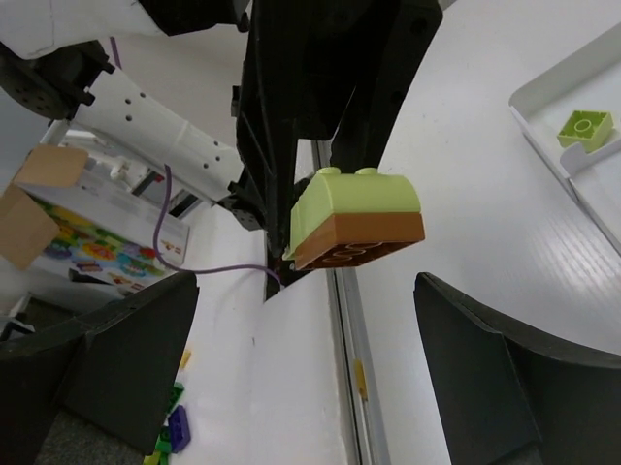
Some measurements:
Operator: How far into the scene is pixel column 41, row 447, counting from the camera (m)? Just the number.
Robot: 0.070
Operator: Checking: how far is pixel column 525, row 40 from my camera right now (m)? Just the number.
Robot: 0.484
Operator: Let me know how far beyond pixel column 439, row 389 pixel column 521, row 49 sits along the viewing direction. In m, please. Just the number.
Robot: 0.364
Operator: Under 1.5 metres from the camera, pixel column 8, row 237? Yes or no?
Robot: Yes
